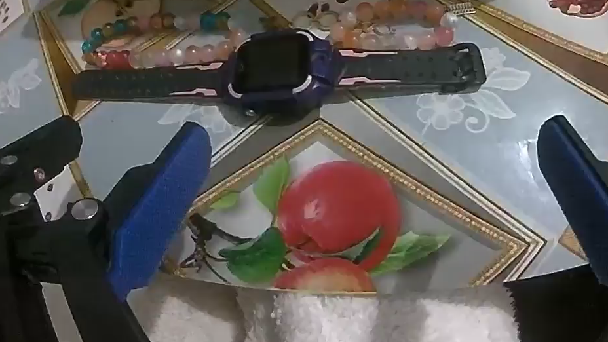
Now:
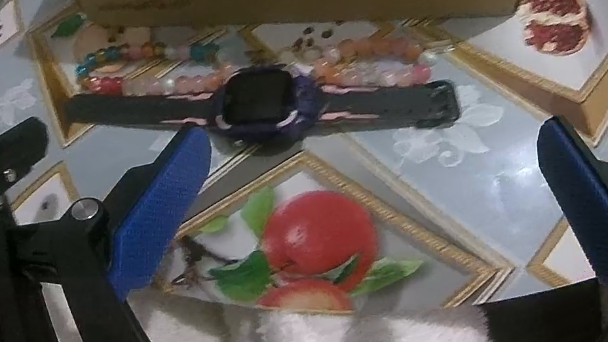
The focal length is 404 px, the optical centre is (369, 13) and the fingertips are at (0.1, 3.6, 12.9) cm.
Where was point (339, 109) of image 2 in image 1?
[358, 74]
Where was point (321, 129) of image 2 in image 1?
[339, 95]
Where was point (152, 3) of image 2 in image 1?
out of view
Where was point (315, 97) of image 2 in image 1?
[332, 62]
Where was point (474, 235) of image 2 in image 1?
[502, 207]
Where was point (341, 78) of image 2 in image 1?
[359, 42]
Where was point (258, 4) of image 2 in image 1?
out of view
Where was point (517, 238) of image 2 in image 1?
[547, 209]
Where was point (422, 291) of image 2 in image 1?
[450, 267]
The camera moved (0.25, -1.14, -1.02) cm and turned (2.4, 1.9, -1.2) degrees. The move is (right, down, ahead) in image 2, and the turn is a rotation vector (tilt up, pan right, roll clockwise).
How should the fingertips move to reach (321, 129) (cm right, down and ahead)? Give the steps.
Same point in image 1: (339, 95)
Lens distortion: too large to triangulate
Depth by eye ≈ 19.8 cm
Right of the camera ≈ -2.4 cm
Down from the camera ≈ 5.9 cm
Offset = (right, down, depth) − fingertips = (-2.4, 5.9, 19.8) − (0.1, 3.6, 12.9) = (-2.5, 2.3, 6.9) cm
Would the fingertips close on that exact spot? no
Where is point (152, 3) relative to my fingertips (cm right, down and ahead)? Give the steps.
Same point in image 1: out of view, so can't triangulate
Depth by eye ≈ 23.0 cm
Right of the camera ≈ -13.8 cm
Down from the camera ≈ -0.6 cm
Offset = (right, down, depth) − fingertips = (-13.8, -0.6, 23.0) − (0.1, 3.6, 12.9) = (-13.9, -4.2, 10.1) cm
Would the fingertips close on that exact spot? no
